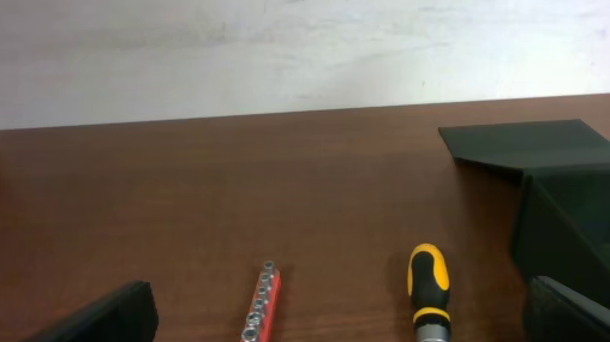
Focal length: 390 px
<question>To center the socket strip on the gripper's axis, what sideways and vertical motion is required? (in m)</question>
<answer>left 0.057 and down 0.143</answer>
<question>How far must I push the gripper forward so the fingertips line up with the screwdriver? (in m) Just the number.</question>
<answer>0.153</answer>
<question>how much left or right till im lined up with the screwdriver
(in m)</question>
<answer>right 0.064</answer>
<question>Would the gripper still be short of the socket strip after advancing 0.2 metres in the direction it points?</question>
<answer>no</answer>
